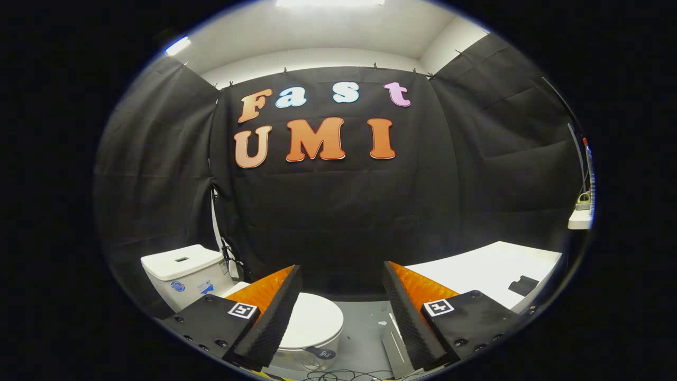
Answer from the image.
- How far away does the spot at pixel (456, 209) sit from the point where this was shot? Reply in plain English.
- Depth: 1104 mm.
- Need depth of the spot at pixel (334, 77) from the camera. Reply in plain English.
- The depth is 1120 mm.
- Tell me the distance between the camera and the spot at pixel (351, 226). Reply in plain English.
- 1162 mm.
